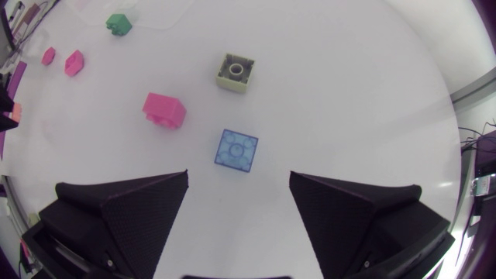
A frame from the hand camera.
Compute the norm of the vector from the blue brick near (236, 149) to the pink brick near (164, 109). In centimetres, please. ~7.1 centimetres
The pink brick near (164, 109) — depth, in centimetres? ~14.1 centimetres
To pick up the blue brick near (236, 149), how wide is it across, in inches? ~1.2 inches
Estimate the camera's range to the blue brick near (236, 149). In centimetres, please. ~14.7 centimetres
